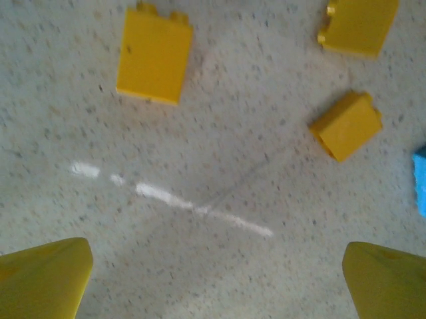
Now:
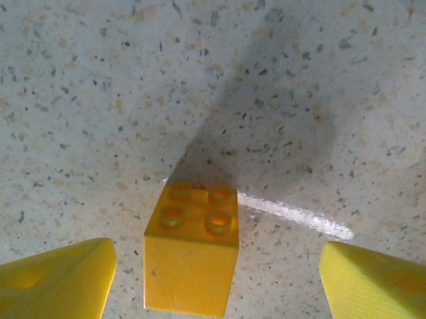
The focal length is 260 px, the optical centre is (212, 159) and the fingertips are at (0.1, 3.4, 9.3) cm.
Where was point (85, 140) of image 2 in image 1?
out of view
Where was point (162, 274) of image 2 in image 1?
[135, 53]
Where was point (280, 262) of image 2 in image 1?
[218, 104]
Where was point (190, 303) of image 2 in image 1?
[154, 85]
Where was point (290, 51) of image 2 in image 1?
out of view
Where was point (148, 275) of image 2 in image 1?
[123, 52]
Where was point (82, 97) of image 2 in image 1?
out of view
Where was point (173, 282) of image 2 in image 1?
[143, 61]
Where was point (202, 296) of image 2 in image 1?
[163, 77]
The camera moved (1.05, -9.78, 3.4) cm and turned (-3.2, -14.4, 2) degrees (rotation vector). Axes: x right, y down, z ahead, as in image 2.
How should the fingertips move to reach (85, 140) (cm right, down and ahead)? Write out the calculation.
In image 1: out of view, so can't triangulate
Depth ≈ 10.5 cm
Right of the camera = (x - centre x) * depth / focal length = (85 - 212) * 10.5 / 260 = -5.1 cm
Down from the camera = (y - centre y) * depth / focal length = (140 - 159) * 10.5 / 260 = -0.8 cm
From the fingertips = (right, down, depth) - fingertips = (-5.1, -0.8, 10.5) - (0.1, 3.4, 9.3) = (-5.2, -4.2, 1.2) cm
Between the fingers? no
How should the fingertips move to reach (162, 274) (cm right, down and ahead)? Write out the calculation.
In image 1: (135, 53)
Lens distortion: small
Without the rotation = (135, 53) rotated by (3.2, 14.4, -2) degrees = (198, 42)
Parallax in y = 42 - 274 = -232 px
Pixels from centre = 42 - 159 = -117 px
Depth = (focal length * move down - pixels from centre * move ahead) / parallax = (260 * (-9.78) - (-117) * 3.4) / (-232) = (-2542.8 - (-397.8)) / (-232) = -2145 / (-232) = 9.2 cm
Right of the camera = (x - centre x) * depth / focal length = (162 - 212) * 9.2 / 260 = -1.8 cm
Down from the camera = (y - centre y) * depth / focal length = (274 - 159) * 9.2 / 260 = 4.1 cm
From the fingertips = (right, down, depth) - fingertips = (-1.8, 4.1, 9.2) - (0.1, 3.4, 9.3) = (-1.9, 0.7, -0.1) cm
Between the fingers? yes
